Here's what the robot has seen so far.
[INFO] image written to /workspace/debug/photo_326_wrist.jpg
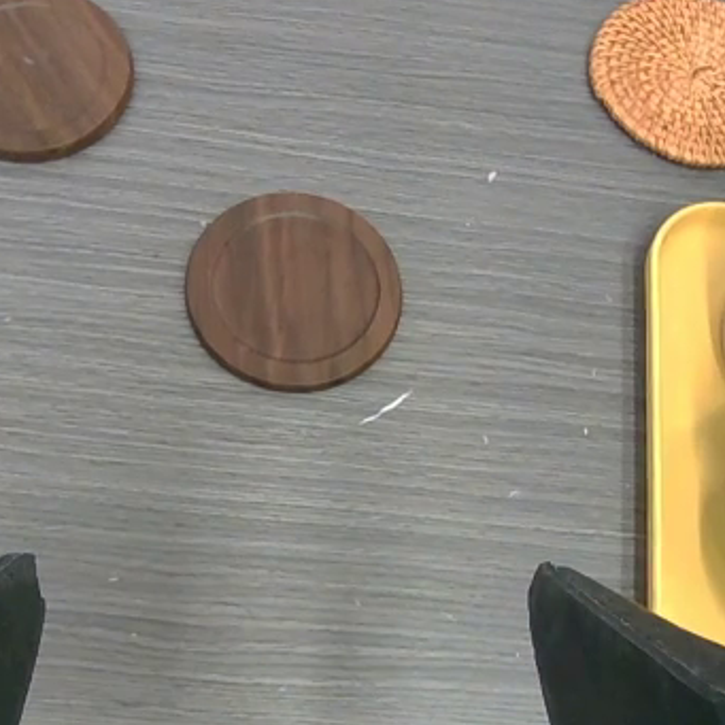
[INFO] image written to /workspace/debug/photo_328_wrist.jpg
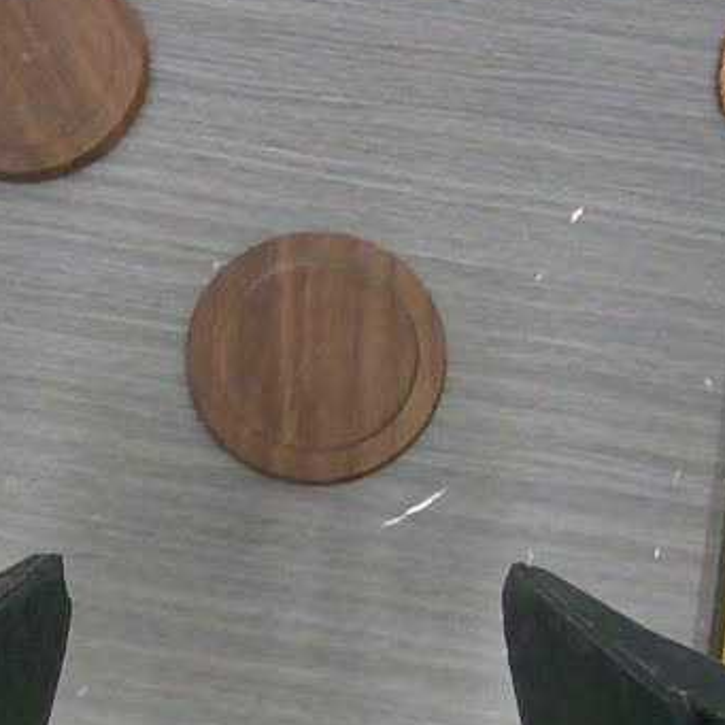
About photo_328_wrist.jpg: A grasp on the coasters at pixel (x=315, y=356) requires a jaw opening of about 9 cm.
